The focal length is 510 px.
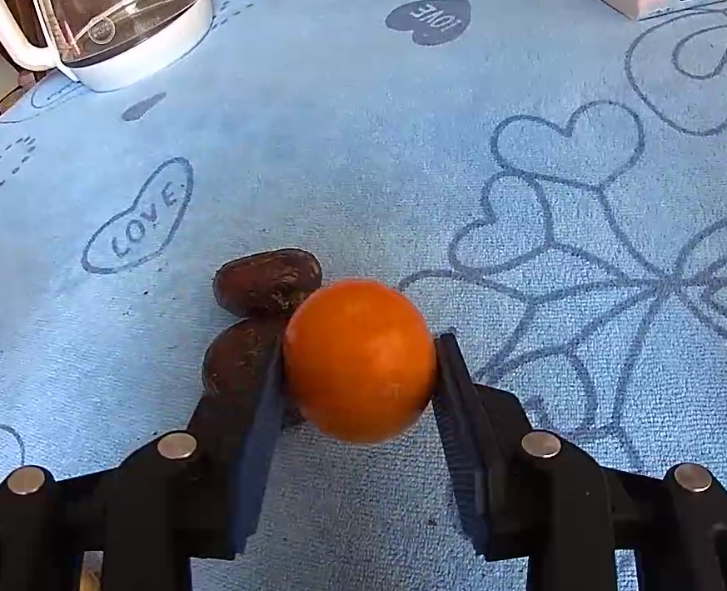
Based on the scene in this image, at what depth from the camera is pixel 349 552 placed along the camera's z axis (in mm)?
142

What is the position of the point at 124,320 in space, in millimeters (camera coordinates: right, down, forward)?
(-109, 14, 217)

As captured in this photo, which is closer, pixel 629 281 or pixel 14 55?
pixel 629 281

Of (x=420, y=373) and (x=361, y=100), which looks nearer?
(x=420, y=373)

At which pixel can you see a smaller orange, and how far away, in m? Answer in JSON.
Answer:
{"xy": [360, 359], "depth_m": 0.106}

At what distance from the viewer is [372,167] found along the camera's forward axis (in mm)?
239

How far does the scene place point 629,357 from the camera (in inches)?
6.14

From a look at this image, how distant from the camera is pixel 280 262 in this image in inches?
6.98

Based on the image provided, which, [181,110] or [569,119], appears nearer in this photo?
[569,119]

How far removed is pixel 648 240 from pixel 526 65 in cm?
13.9

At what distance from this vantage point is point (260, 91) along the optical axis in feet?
1.002

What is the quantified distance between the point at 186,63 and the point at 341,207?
9.08 inches

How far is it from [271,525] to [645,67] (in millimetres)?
289

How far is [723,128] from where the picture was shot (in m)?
0.200

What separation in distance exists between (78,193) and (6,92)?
3.118m

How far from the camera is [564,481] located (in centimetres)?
7.4

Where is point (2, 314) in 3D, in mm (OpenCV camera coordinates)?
(-201, 18, 236)

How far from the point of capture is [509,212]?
0.668 ft
